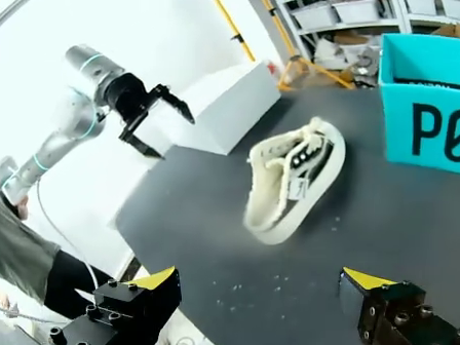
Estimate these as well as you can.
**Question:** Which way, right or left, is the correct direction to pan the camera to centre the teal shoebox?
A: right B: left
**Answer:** A

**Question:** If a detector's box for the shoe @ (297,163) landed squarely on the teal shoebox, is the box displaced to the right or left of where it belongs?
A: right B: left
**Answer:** A

